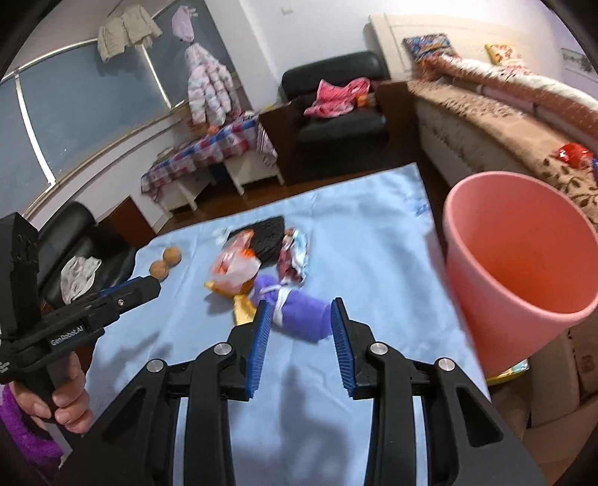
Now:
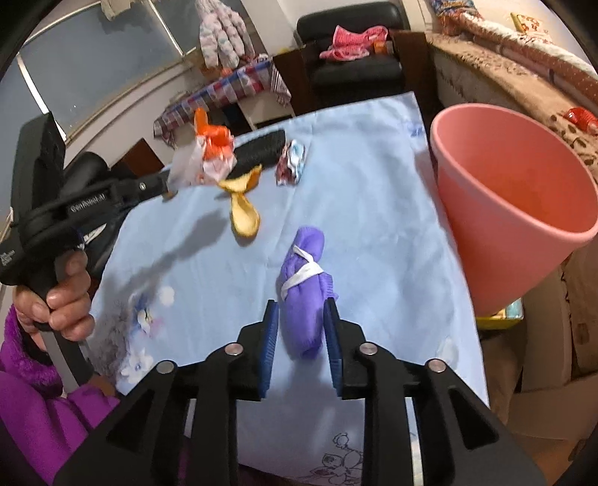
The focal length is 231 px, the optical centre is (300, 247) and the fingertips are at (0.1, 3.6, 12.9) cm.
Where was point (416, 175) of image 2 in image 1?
[430, 271]
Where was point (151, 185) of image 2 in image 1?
[130, 302]
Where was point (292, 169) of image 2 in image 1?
[297, 270]
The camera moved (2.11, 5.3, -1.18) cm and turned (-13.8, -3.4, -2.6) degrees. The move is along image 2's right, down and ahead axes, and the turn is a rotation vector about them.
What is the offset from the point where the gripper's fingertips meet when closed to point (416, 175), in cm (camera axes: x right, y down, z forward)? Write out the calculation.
Match in image 1: (430, 271)
Lens distortion: too large to triangulate
Depth ≈ 19.4 cm
Right of the camera ≈ 11.1 cm
Down from the camera ≈ -6.9 cm
From the fingertips = (right, down, depth) - fingertips = (11.1, -6.9, 19.4) - (0.1, 3.6, 12.9) = (11.0, -10.5, 6.5) cm
Between the fingers? no
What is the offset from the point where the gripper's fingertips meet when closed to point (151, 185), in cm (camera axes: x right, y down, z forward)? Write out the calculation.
Match in image 1: (130, 302)
Lens distortion: too large to triangulate
Depth ≈ 15.8 cm
Right of the camera ≈ -12.4 cm
Down from the camera ≈ -5.1 cm
From the fingertips = (right, down, depth) - fingertips = (-12.4, -5.1, 15.8) - (0.1, 3.6, 12.9) = (-12.5, -8.7, 2.9) cm
Between the fingers? no
